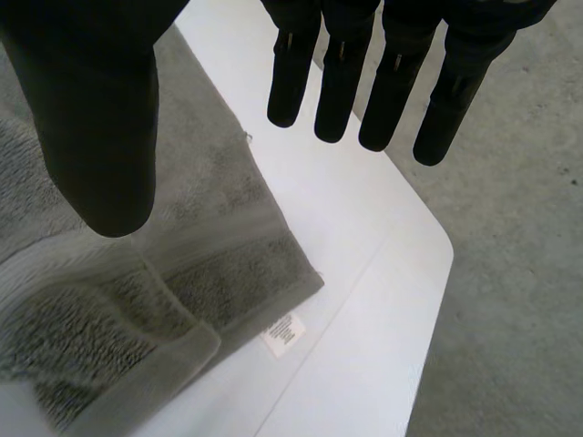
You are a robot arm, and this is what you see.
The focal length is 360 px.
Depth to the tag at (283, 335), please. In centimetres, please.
Somewhere near 30.3 cm.

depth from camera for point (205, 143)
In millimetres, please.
About 349 mm from the camera.

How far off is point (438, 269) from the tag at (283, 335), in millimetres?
Approximately 357 mm.

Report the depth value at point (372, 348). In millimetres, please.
About 367 mm from the camera.

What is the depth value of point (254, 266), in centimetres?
Looks like 32.0 cm.

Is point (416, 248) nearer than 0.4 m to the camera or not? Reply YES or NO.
NO

